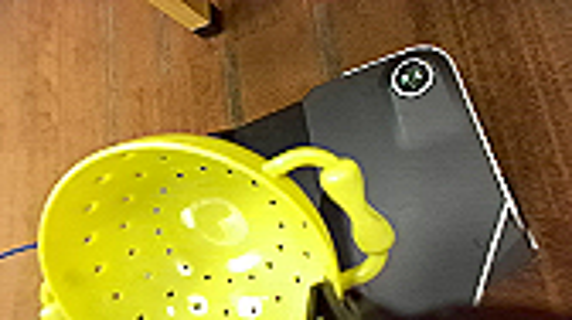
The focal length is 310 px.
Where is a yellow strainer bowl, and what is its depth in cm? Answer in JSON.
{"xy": [185, 236], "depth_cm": 15.8}
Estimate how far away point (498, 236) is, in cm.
35.1
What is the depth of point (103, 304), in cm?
14.1
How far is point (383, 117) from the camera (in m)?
0.434
